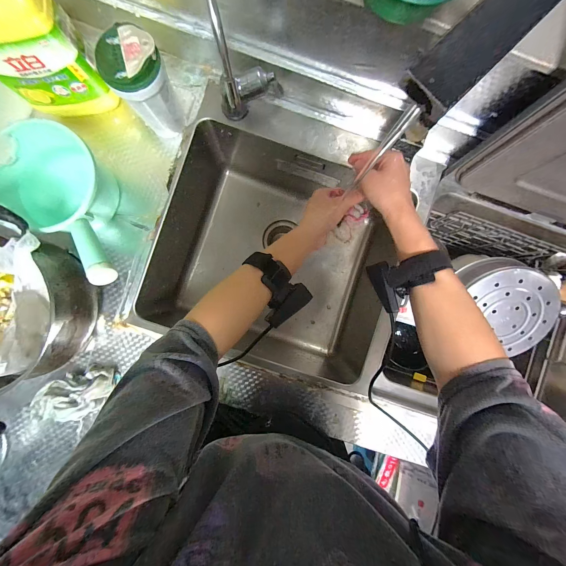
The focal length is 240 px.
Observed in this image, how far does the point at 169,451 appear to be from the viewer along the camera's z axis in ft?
0.559

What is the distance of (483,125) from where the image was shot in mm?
407

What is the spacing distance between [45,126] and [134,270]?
9.50 inches

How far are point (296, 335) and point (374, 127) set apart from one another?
19.93 inches

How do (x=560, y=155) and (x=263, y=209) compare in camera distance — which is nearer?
(x=560, y=155)

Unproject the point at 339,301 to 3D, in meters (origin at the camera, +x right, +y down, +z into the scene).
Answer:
(0.155, 0.051, 0.671)

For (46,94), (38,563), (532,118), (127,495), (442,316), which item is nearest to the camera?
(38,563)

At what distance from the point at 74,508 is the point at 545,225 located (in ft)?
2.643

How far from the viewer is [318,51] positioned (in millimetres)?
406

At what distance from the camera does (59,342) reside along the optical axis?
368mm

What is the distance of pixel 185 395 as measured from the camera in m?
0.200

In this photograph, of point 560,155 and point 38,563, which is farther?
point 560,155

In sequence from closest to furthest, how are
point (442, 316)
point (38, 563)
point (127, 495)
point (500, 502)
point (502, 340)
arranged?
point (38, 563) → point (127, 495) → point (500, 502) → point (442, 316) → point (502, 340)

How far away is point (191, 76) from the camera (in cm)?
46.9

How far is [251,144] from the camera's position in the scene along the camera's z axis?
523mm

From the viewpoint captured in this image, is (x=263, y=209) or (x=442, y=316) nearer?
(x=442, y=316)

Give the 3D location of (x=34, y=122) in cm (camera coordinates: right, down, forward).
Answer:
(-36.6, -23.6, 35.7)

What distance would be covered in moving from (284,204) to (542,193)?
1.699 feet

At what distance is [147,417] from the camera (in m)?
0.176

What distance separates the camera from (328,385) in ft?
1.565

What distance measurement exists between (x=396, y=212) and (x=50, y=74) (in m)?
0.538

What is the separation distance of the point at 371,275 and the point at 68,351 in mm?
497

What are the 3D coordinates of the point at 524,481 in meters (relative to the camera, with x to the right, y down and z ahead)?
(0.176, 0.144, 0.177)
